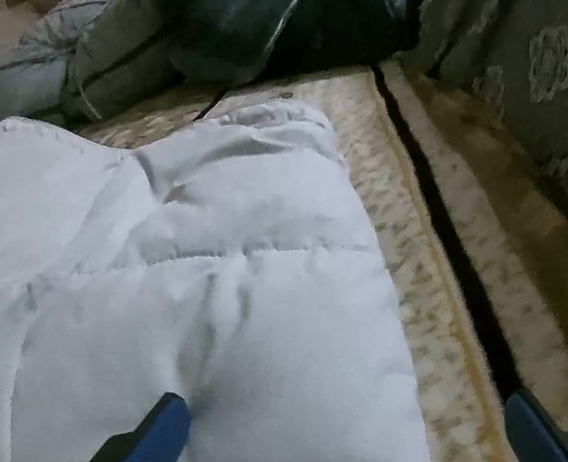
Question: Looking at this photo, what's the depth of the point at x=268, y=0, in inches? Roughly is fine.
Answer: around 25 inches

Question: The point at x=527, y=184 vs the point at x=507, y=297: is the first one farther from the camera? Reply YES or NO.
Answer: YES

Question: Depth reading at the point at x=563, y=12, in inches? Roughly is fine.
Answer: around 9 inches

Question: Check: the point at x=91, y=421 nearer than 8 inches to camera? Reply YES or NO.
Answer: YES

